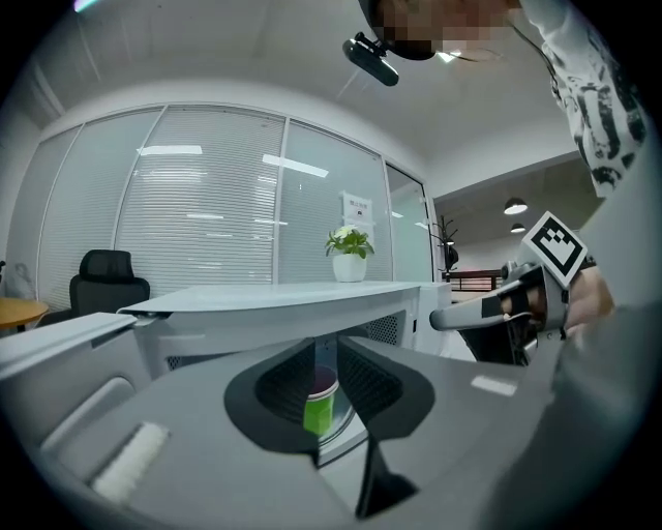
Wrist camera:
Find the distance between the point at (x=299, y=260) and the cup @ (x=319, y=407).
About 0.934 m.

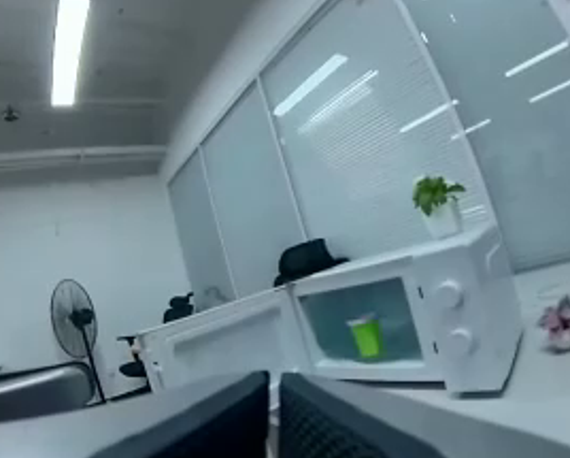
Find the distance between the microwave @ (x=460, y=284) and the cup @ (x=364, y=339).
About 0.277 m.

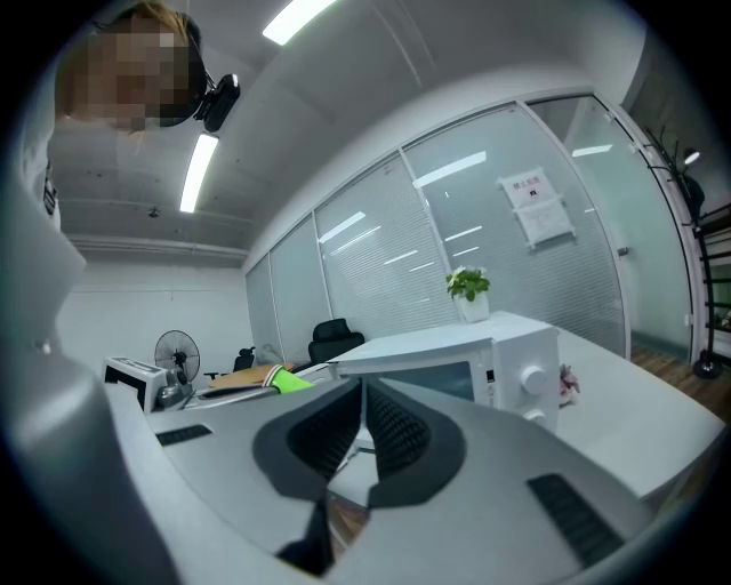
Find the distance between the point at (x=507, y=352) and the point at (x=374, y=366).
About 0.242 m.

